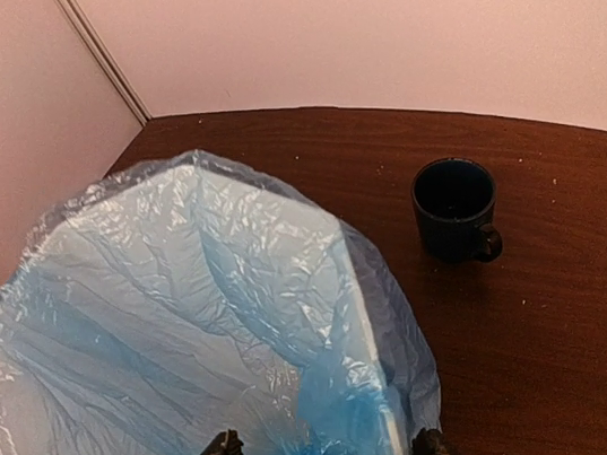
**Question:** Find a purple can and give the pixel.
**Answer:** I can't find the purple can in this picture.

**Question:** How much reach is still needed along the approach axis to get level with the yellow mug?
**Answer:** I don't see any yellow mug in this image.

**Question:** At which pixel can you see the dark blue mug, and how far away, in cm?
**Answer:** (456,208), 43.5 centimeters

